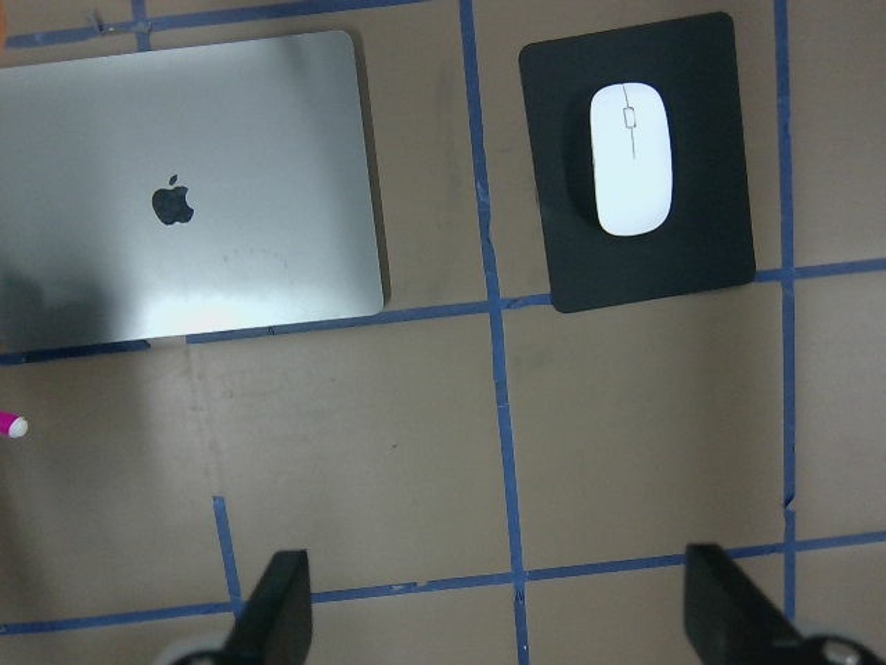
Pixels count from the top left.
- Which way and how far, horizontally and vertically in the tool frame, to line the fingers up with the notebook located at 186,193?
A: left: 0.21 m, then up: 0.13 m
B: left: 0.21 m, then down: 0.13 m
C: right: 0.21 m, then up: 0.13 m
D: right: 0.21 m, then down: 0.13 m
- A
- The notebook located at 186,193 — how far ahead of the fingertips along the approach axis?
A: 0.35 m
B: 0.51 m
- A
